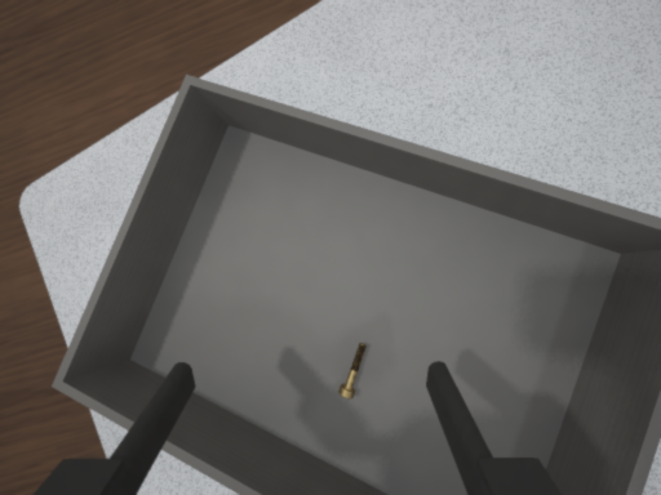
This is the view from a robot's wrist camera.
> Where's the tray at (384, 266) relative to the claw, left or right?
right
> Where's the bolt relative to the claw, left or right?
right
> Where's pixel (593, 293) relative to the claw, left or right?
right
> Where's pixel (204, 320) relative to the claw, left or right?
left
